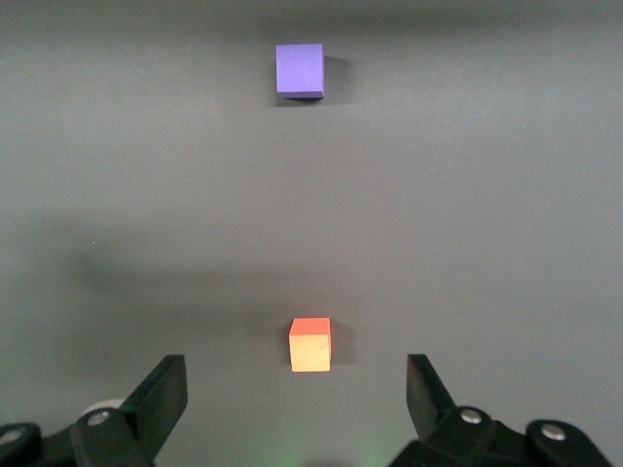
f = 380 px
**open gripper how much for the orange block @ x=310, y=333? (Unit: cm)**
6.3

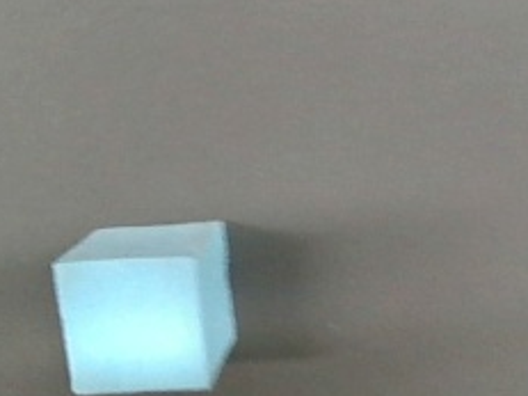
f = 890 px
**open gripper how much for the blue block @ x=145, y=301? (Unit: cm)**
7.8

